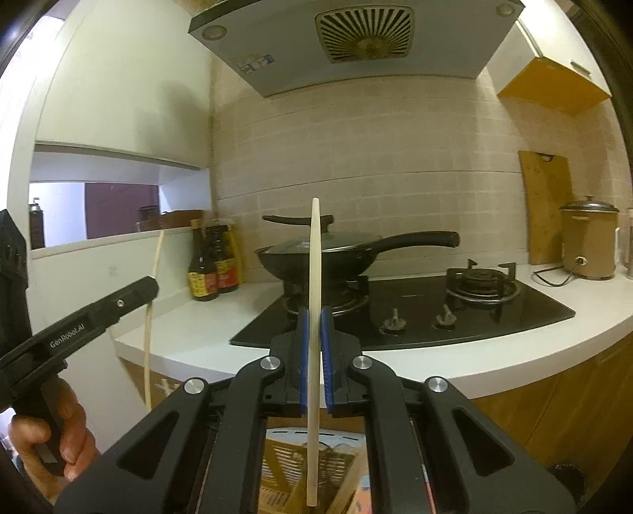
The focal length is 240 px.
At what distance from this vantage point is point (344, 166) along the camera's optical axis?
82.6cm

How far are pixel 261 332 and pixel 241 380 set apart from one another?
0.432 meters

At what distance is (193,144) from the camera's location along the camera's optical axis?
809 millimetres

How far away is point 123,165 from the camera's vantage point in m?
0.585

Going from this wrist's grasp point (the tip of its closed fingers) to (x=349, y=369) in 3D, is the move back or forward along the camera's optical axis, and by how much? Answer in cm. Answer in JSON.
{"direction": "back", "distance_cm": 5.2}

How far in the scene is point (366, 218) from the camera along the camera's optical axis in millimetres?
841

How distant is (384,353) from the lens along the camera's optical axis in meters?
0.358

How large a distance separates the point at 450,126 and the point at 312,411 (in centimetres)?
96.3

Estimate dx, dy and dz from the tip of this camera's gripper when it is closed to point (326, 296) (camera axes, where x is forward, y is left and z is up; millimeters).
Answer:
(453, -26, -57)

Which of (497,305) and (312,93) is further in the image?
(312,93)

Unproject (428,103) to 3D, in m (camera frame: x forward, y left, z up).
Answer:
(0.707, -0.423, 0.579)

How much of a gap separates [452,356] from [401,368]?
8.7 cm

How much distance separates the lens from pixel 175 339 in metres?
0.458

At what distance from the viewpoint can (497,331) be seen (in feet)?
1.087

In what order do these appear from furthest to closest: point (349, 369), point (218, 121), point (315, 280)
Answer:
point (218, 121), point (315, 280), point (349, 369)

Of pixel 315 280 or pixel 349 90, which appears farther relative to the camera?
pixel 349 90

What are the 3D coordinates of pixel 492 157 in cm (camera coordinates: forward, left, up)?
(68.2, -67.1, 38.0)

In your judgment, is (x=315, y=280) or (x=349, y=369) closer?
(x=349, y=369)

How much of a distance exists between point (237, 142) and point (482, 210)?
1005 millimetres

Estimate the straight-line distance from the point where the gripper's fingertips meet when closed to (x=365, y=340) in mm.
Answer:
305

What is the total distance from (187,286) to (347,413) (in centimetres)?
84.6

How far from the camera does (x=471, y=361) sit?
28.1 cm

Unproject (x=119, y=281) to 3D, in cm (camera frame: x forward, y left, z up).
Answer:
(49.2, 52.6, -6.5)

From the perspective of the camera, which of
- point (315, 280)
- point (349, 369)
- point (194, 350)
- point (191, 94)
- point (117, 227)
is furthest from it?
point (117, 227)

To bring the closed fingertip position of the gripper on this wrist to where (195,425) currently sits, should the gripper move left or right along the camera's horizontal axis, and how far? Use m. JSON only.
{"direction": "left", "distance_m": 0.034}

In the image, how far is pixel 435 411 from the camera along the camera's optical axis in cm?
5.5

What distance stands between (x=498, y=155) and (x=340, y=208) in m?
0.676
